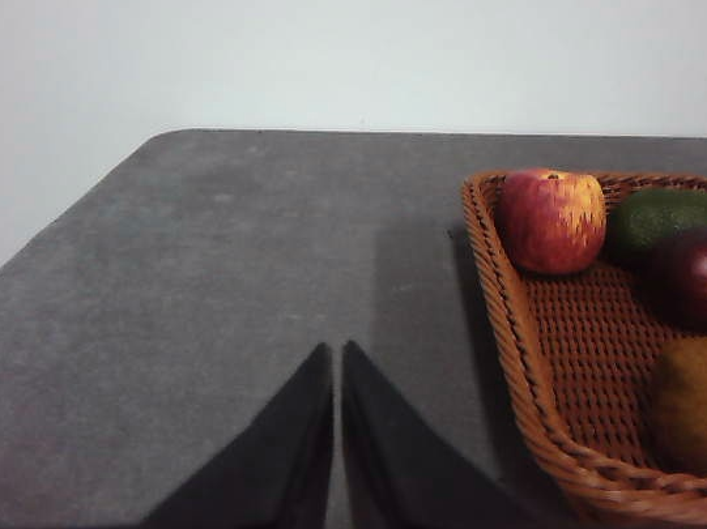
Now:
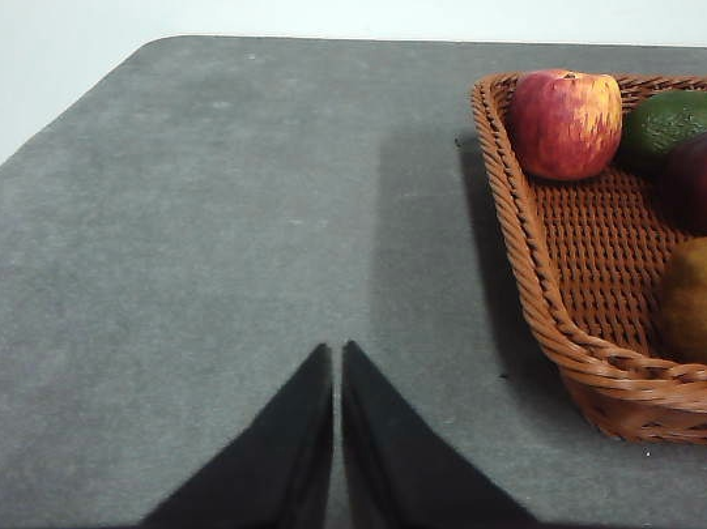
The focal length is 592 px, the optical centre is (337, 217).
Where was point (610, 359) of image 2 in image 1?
[600, 470]
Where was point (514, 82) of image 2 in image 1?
[502, 180]
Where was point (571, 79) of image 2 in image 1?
[555, 179]
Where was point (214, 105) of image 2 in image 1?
[216, 198]
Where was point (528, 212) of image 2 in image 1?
[518, 313]
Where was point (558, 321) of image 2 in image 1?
[548, 430]
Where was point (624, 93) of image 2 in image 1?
[606, 189]
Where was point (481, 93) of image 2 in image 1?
[470, 191]
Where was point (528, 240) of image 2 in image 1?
[518, 344]
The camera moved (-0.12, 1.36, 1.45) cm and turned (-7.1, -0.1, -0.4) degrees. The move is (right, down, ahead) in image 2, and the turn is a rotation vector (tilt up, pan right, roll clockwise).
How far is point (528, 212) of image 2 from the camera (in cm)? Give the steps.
Same point in image 1: (518, 313)
Lens distortion: small
Without the rotation = (518, 313) rotated by (7.1, 0.1, 0.4) degrees = (516, 240)
Parallax in y = 240 - 212 = 28 px
Pixels from centre = 240 - 217 = 23 px
Depth = (focal length * move down - pixels from centre * move ahead) / parallax = (592 * 1.36 - 23 * 1.45) / 28 = (805.12 - 33.35) / 28 = 771.77 / 28 = 27.6 cm
